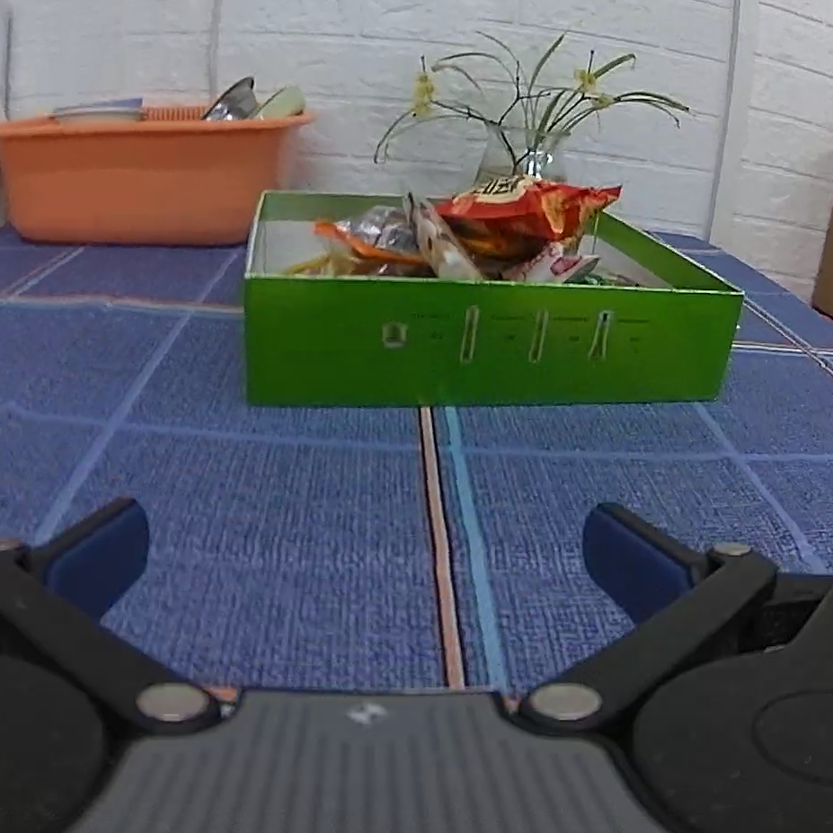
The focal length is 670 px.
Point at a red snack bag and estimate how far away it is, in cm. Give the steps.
Pixel: (509, 207)
Edge pixels: (529, 178), (529, 237)
Span in the image = 237 - 178 = 59 px
Actual span ~ 3.3 cm
Distance = focal length * actual span / span in the image = 670 * 3.3 / 59 = 37.5 cm
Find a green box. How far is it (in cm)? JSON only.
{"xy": [323, 341], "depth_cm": 31.7}
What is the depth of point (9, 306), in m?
0.429
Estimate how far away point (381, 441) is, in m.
0.306
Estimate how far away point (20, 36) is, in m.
0.714
